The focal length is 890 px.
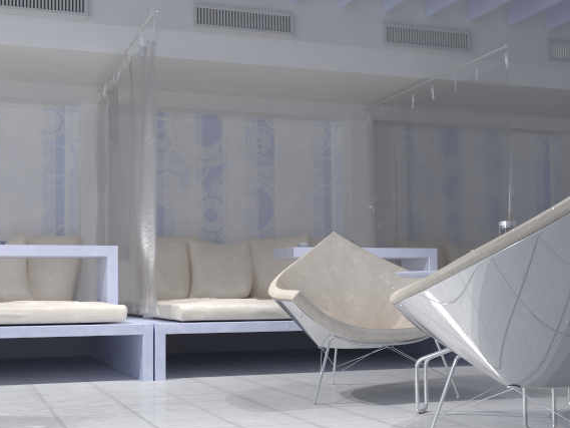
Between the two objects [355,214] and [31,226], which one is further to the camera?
[355,214]

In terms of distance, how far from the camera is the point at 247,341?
6927 mm

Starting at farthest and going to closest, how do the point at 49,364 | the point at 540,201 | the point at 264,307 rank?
1. the point at 540,201
2. the point at 49,364
3. the point at 264,307

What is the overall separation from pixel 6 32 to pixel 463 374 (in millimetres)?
3425

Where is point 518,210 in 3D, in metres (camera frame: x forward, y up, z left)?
(8.12, 0.03, -2.12)

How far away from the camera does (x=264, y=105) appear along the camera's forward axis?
23.4ft

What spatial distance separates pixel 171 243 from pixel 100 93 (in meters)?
1.23

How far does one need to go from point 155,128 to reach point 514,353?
2977 mm

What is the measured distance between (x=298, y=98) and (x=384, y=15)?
1.07m

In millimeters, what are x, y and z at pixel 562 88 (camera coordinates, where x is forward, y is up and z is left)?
(6928, 966, -2144)

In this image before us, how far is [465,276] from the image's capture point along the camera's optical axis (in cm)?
226

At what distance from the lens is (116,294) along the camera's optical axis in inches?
212

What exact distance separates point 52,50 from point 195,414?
123 inches

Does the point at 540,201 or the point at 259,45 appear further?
the point at 540,201

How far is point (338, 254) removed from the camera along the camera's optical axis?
4355 mm

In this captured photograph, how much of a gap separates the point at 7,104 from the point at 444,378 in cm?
390

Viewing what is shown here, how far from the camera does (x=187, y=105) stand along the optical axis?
6.92 m

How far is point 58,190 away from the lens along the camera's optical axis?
264 inches

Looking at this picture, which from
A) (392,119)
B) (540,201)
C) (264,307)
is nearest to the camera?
(264,307)

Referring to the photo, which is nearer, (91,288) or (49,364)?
(49,364)

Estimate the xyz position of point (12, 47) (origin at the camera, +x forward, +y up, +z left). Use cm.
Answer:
(558, 104, 171)

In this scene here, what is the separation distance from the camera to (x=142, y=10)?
19.1 feet

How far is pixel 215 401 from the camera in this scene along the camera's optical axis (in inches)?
148
